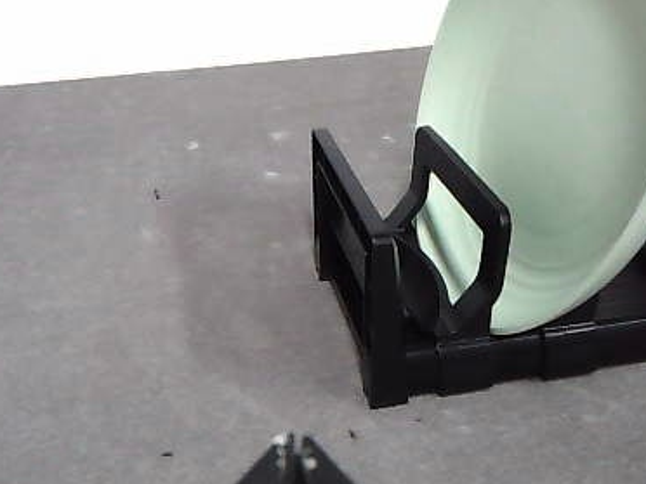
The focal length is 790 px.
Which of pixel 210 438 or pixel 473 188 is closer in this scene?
pixel 210 438

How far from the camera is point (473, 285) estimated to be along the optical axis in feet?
1.077

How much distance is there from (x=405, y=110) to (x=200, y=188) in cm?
19.8

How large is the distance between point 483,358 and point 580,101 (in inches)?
4.52

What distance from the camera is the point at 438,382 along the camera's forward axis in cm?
32.3

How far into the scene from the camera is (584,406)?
319 mm

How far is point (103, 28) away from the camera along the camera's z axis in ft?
2.377

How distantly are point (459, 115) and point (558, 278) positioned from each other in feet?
0.428

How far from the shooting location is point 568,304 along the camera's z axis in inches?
11.48

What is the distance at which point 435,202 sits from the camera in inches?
15.89

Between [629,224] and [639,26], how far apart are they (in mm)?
89

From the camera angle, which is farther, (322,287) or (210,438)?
(322,287)

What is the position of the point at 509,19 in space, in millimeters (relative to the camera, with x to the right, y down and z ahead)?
(90, -106, 395)

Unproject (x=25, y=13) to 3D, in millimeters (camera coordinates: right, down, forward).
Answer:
(-262, -201, 705)

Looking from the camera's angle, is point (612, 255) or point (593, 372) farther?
point (593, 372)

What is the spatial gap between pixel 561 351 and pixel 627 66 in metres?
0.114

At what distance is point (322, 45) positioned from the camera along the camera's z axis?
77.5 centimetres

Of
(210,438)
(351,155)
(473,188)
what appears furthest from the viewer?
(351,155)

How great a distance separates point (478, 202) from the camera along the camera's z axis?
12.80 inches

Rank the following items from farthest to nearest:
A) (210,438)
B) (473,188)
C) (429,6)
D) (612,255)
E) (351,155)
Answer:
(429,6)
(351,155)
(473,188)
(210,438)
(612,255)

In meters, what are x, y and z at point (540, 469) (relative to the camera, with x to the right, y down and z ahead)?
(0.080, 0.084, 0.288)

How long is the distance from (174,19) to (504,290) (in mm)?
506

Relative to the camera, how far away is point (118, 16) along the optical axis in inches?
28.47
